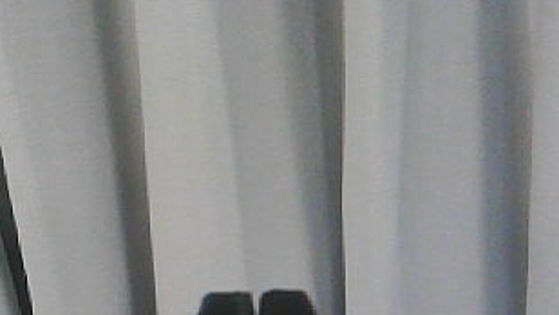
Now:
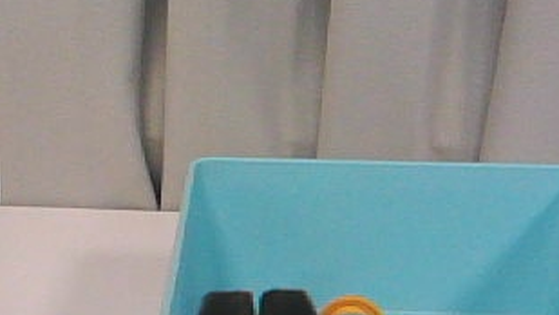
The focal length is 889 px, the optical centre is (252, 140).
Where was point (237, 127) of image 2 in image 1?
out of view
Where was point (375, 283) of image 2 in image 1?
out of view
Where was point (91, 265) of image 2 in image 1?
out of view
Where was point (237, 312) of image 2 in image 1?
on the gripper
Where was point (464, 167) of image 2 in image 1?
out of view
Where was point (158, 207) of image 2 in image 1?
out of view
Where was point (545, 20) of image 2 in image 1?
out of view
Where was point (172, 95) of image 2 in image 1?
out of view
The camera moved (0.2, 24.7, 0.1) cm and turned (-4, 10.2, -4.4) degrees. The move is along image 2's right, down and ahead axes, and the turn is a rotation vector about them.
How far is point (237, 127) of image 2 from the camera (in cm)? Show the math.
Match in image 1: out of view, so can't triangulate
Estimated depth ≈ 66.4 cm
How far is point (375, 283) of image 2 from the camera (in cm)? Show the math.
Match in image 1: out of view, so can't triangulate
Estimated depth ≈ 55.9 cm
